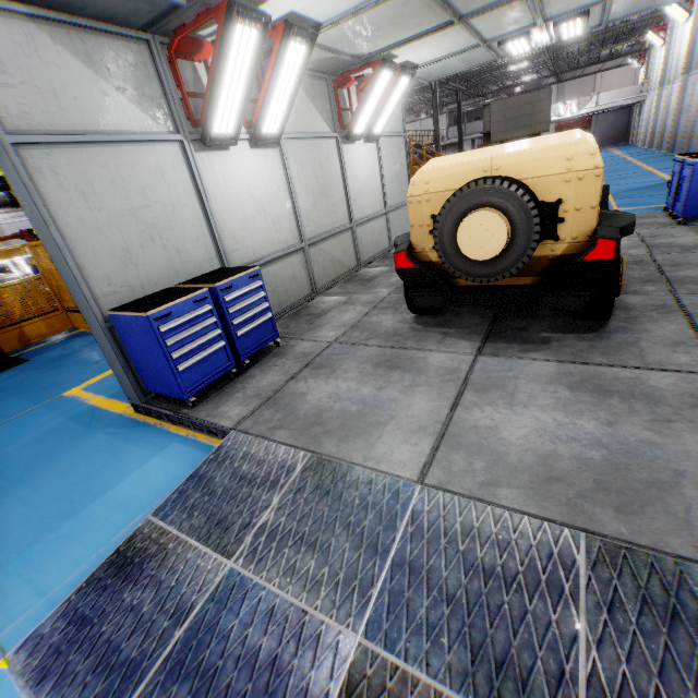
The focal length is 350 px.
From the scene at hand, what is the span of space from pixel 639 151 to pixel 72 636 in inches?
1625

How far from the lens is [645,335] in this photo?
376 centimetres

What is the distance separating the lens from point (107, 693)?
1.90m

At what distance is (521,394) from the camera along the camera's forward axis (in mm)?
3250

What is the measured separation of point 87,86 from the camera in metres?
3.72

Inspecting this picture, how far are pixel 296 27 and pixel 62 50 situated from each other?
2689 mm

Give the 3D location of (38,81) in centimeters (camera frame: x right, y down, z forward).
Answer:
(-301, -259, 338)

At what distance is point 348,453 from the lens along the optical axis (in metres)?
2.96

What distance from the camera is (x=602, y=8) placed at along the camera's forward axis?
21.6 feet

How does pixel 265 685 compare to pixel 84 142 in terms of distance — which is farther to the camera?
pixel 84 142

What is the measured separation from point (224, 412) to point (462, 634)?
2980mm

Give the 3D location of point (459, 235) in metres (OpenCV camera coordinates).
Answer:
(1.11, -1.14, 3.50)

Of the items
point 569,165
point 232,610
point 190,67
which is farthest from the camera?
point 190,67

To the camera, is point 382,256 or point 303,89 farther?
point 382,256

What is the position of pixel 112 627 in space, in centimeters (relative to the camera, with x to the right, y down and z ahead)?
(-147, 174, 218)

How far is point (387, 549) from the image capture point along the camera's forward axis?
221 centimetres

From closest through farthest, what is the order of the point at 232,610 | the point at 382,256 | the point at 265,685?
the point at 265,685 → the point at 232,610 → the point at 382,256

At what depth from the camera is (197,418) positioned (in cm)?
388

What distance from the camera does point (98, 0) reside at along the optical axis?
345cm

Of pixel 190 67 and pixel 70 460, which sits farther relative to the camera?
pixel 190 67

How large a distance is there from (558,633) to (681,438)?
5.69 feet

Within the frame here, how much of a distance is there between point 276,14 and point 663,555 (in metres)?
6.45

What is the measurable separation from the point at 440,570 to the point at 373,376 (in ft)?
7.24
